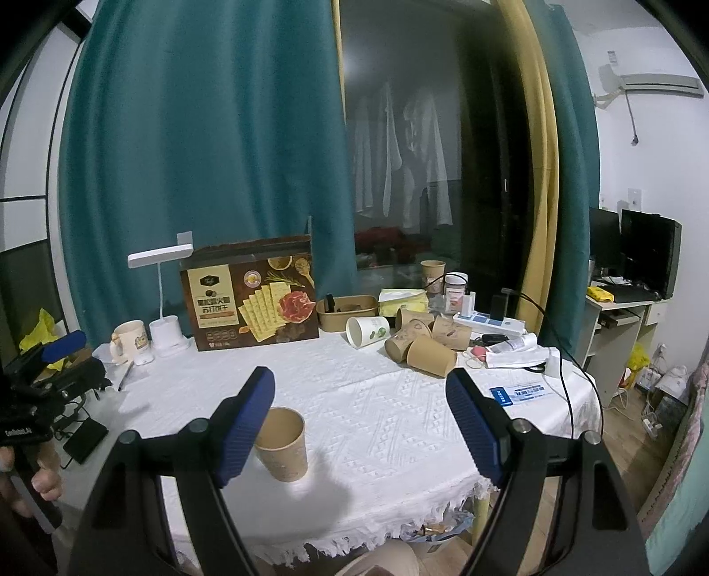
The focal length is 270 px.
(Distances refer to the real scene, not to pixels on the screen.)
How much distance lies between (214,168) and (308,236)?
0.340 m

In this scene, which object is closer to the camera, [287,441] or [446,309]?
[287,441]

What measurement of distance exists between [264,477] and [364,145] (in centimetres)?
116.9

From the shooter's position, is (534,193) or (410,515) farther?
(534,193)

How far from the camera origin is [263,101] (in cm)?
58.1

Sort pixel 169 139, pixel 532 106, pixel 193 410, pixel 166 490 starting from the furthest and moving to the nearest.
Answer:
pixel 532 106, pixel 169 139, pixel 193 410, pixel 166 490

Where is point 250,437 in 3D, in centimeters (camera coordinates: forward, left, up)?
(8.2, 3.9, -5.0)

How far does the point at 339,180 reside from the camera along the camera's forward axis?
659 millimetres

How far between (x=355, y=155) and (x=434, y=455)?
107.7cm

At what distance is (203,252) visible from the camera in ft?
1.862

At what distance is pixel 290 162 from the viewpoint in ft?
2.153

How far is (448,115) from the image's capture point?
1199mm

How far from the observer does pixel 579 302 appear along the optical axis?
2.755 feet

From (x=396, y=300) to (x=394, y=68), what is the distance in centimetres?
120.3

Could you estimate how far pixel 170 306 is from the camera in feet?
2.255

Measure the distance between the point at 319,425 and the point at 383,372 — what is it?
0.607 feet

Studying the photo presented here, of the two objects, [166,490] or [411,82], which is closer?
[166,490]

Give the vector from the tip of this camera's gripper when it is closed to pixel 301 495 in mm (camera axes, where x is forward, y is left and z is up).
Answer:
(146, 75, -219)

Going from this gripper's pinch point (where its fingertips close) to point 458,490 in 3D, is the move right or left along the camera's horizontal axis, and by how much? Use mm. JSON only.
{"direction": "right", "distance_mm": 139}

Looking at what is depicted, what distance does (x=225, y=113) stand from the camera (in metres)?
0.550

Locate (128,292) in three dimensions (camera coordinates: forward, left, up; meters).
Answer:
(0.609, 0.703, 0.011)

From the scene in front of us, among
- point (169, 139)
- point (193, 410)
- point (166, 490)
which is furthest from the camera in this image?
point (169, 139)

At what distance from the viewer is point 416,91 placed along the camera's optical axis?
1.101 metres

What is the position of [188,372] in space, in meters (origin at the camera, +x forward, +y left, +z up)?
(0.532, 0.400, -0.180)

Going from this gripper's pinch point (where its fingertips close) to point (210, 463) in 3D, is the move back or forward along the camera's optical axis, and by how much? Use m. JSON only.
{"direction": "back", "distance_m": 0.072}

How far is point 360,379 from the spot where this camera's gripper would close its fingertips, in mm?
416

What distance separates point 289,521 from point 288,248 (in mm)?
552
